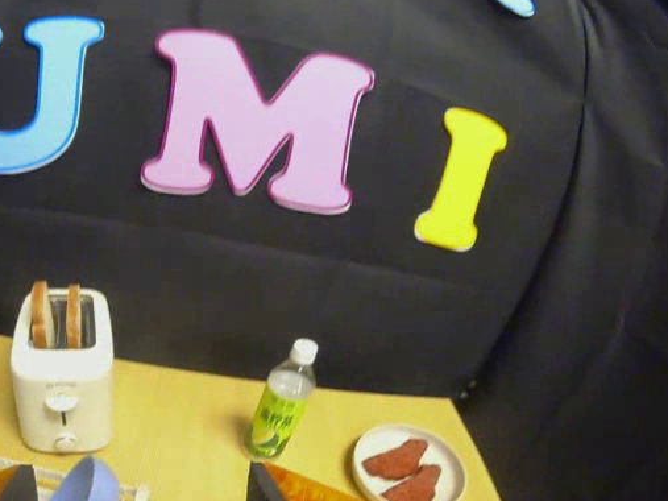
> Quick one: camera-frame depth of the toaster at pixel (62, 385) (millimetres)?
364 mm.
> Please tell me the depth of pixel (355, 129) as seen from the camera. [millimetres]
720 mm.
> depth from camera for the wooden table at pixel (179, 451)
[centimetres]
48.4 cm.
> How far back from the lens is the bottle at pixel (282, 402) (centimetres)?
48.8 cm.
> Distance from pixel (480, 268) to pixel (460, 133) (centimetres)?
31.9 cm.
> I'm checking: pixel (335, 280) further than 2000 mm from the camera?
No.
